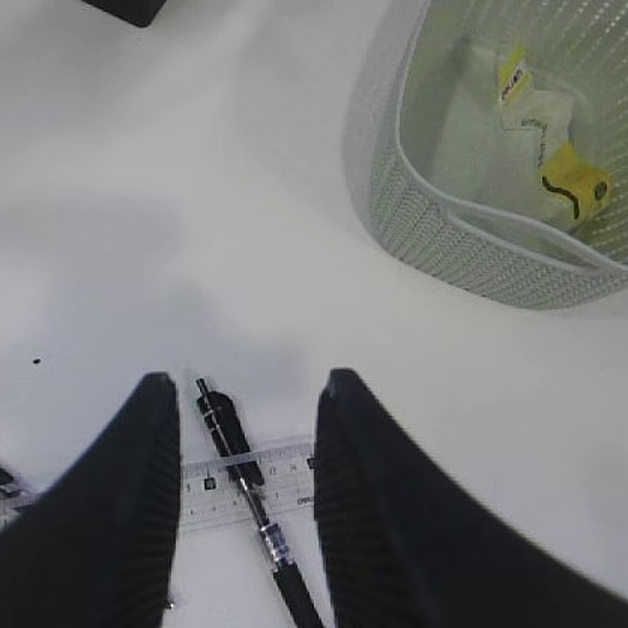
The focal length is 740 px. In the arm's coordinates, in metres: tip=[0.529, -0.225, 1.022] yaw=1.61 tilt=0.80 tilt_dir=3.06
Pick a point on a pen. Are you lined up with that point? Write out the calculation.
Pen: at (217, 409)
Going straight down, the gripper lands at: (171, 477)
Error right in the picture: about 0.021 m
Error up in the picture: about 0.030 m
Picture right, in the arm's axes = (cos(yaw), sin(yaw)) = (cos(1.61), sin(1.61)) = (-0.039, 0.999)
Picture up, in the arm's axes = (-sin(yaw), cos(yaw)) = (-0.999, -0.039)
Move = error right * picture right + error up * picture up = 0.021 * (-0.039, 0.999) + 0.030 * (-0.999, -0.039) = (-0.031, 0.020) m
New position = tip + move = (0.529, -0.225) + (-0.031, 0.020) = (0.498, -0.205) m
Length of the move = sqrt((-0.031)^2 + 0.020^2) = 0.037 m
Lined up (within 0.02 m)? 0.037 >= 0.02, so no
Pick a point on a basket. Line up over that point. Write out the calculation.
Basket: at (621, 42)
Going straight down, the gripper lands at: (171, 477)
Error right in the picture: about 0.272 m
Error up in the picture: about 0.257 m
Picture right, in the arm's axes = (cos(yaw), sin(yaw)) = (cos(1.61), sin(1.61)) = (-0.039, 0.999)
Picture up, in the arm's axes = (-sin(yaw), cos(yaw)) = (-0.999, -0.039)
Move = error right * picture right + error up * picture up = 0.272 * (-0.039, 0.999) + 0.257 * (-0.999, -0.039) = (-0.267, 0.262) m
New position = tip + move = (0.529, -0.225) + (-0.267, 0.262) = (0.262, 0.037) m
Length of the move = sqrt((-0.267)^2 + 0.262^2) = 0.374 m
Lined up before moving (within 0.02 m)? 0.374 >= 0.02, so no
